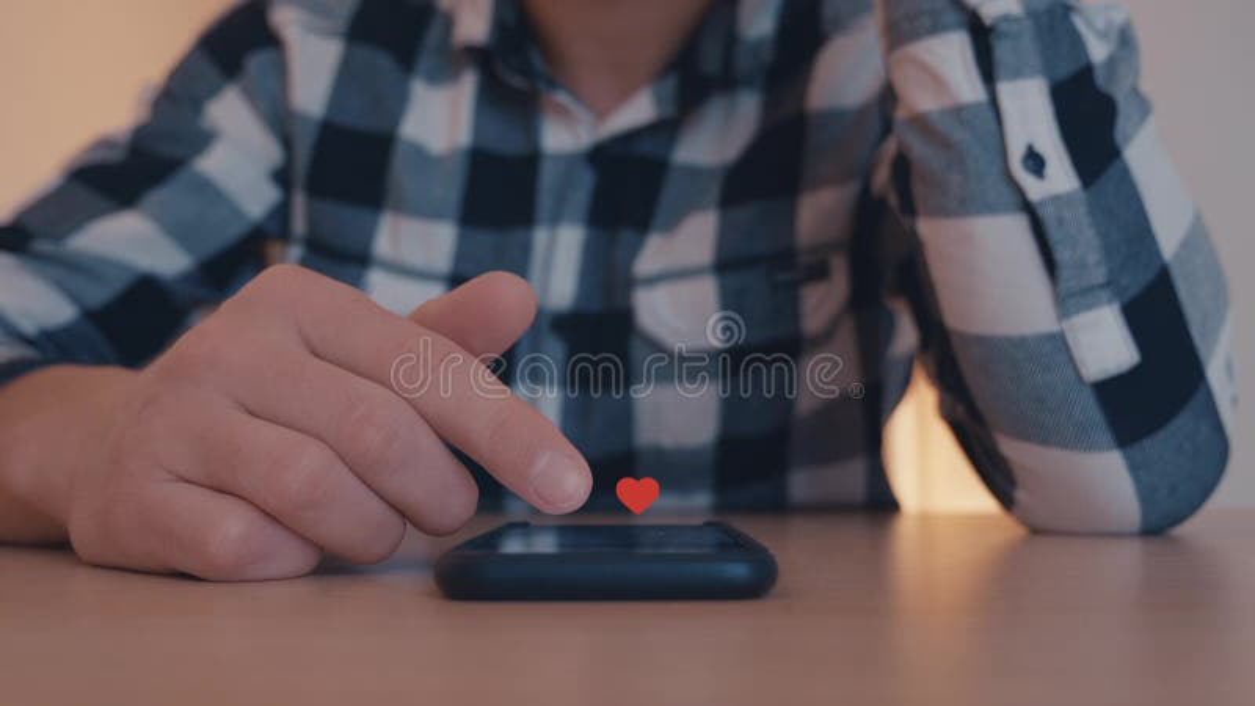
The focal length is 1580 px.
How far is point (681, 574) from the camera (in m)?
0.363
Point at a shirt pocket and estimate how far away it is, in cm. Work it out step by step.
Position in the image: (742, 303)
Endpoints: (634, 317), (846, 291)
Span in pixels = √((846 − 634)² + (317 − 291)²) = 214 px
Physical span ≈ 10.1 cm
Distance = focal length × physical span ÷ span in pixels = 1580 × 10.1 ÷ 214 = 74.6 cm
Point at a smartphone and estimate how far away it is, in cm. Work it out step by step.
Position in the image: (606, 564)
Endpoints: (436, 567), (772, 560)
Span in pixels = √((772 − 436)² + (567 − 560)²) = 336 px
Physical span ≈ 7.8 cm
Distance = focal length × physical span ÷ span in pixels = 1580 × 7.8 ÷ 336 = 36.7 cm
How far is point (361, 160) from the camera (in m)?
0.773
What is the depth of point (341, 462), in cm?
42.1
